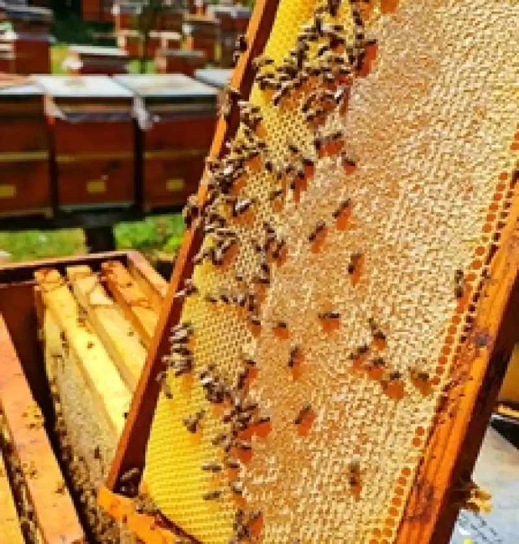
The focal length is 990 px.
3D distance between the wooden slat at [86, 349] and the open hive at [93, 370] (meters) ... 0.06
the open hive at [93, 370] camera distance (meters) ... 1.40
